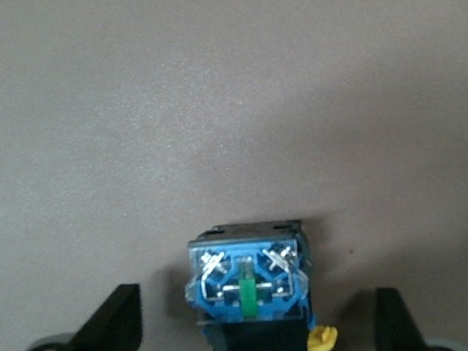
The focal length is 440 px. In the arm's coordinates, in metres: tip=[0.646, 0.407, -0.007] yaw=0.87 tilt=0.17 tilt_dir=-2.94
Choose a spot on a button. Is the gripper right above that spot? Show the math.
Button: pixel (247, 290)
Going straight down, the gripper lands at: (262, 299)
Gap right in the image ≈ 0.002 m
Gap up in the image ≈ 0.016 m
Image right, in the arm's axes = (cos(yaw), sin(yaw)) = (cos(0.87), sin(0.87)) = (0.645, 0.764)
Image up, in the arm's axes = (-sin(yaw), cos(yaw)) = (-0.764, 0.645)
Move = gap right × image right + gap up × image up = 0.002 × (0.645, 0.764) + 0.016 × (-0.764, 0.645) = (-0.011, 0.012) m
Target = tip + move = (0.646, 0.407) + (-0.011, 0.012) = (0.635, 0.419) m
Distance to move = √((-0.011)² + 0.012²) = 0.016 m
Lined up (within 0.02 m)? 0.016 < 0.02, so yes
